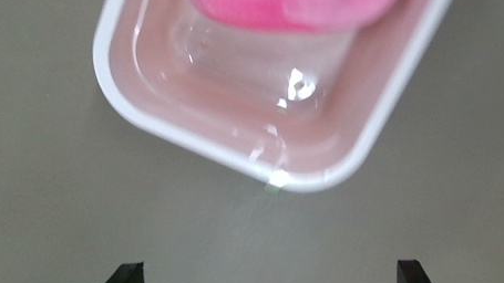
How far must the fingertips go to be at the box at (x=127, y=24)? 26.4 cm
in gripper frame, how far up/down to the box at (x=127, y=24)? up 11.0 cm
